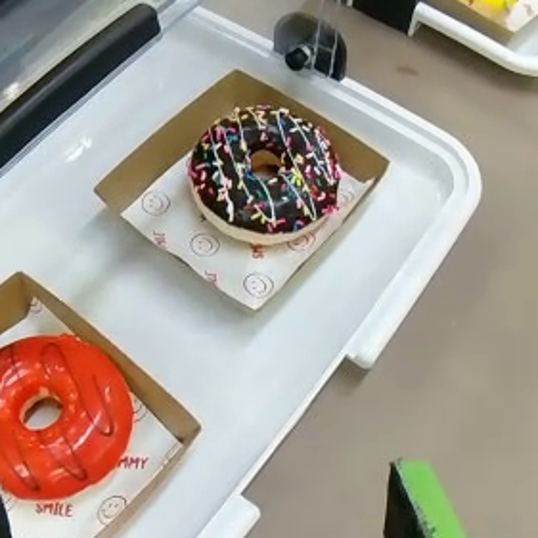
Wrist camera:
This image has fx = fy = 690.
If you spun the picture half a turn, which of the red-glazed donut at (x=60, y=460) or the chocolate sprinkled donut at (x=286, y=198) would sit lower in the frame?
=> the chocolate sprinkled donut
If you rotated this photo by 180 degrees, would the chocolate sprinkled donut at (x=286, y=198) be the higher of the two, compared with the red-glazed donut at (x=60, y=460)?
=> no
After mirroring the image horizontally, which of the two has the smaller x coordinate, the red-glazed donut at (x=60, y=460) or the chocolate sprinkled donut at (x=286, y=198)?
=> the chocolate sprinkled donut
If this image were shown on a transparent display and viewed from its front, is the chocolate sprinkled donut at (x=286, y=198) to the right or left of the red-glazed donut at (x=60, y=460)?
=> right
